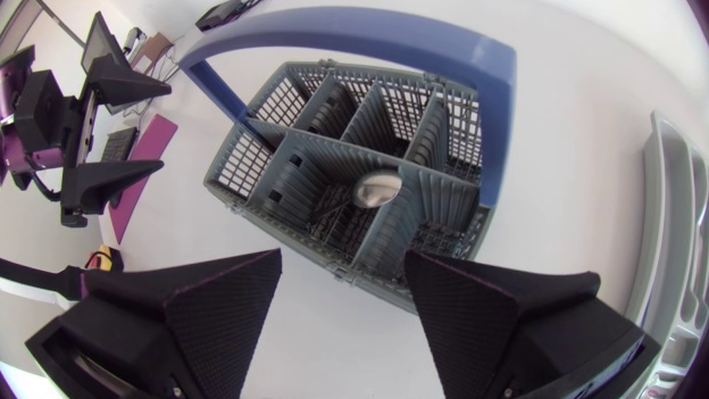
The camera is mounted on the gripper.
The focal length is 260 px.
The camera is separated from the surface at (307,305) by twenty-six centimetres.
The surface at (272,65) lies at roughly forty-five centimetres from the camera.
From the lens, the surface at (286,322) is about twenty-six centimetres away.
